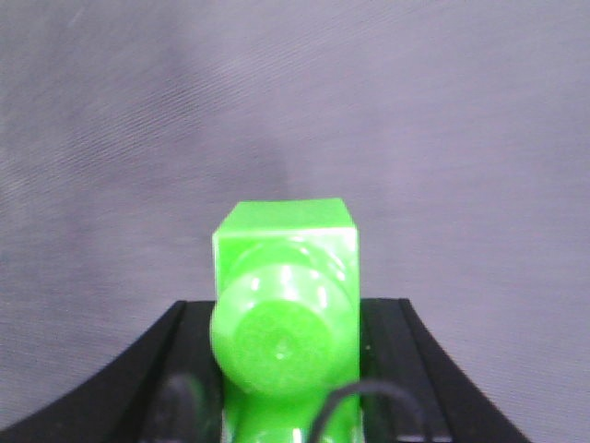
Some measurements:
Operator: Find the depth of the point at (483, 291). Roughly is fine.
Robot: About 189 millimetres
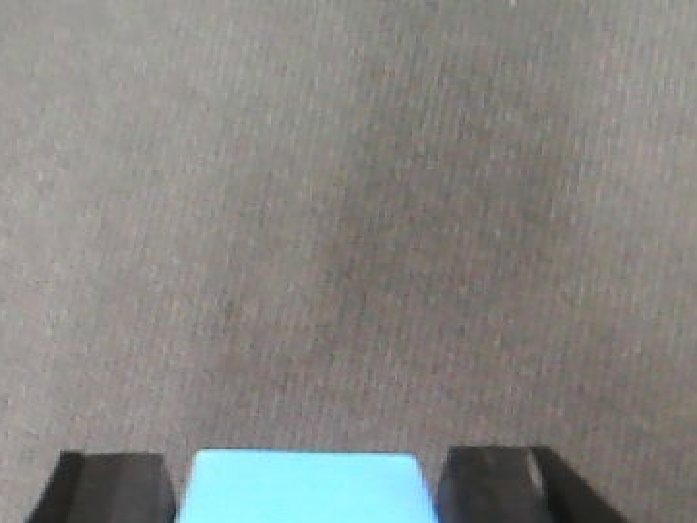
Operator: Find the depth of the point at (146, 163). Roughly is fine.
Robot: About 245 millimetres
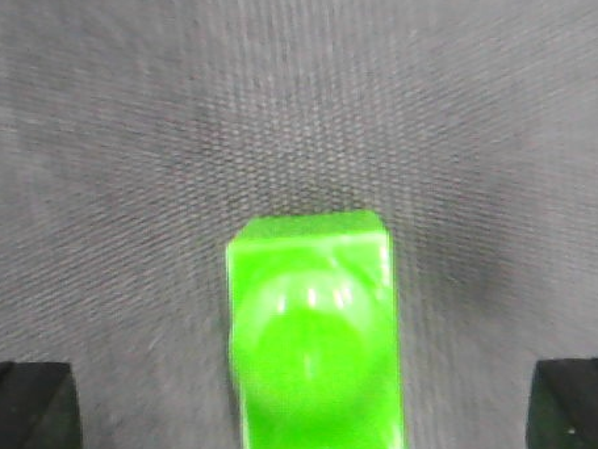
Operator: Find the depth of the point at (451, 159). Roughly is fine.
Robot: About 144 millimetres
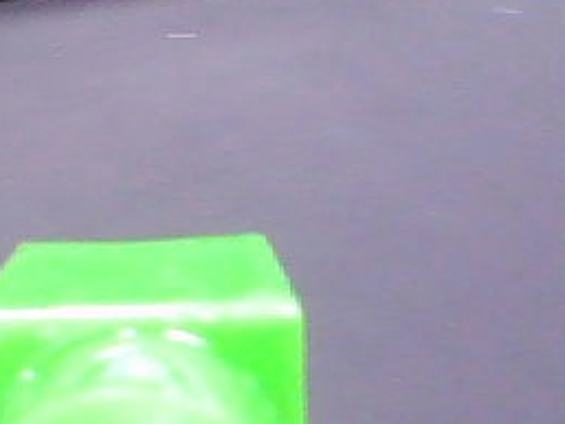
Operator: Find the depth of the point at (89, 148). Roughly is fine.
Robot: About 804 millimetres
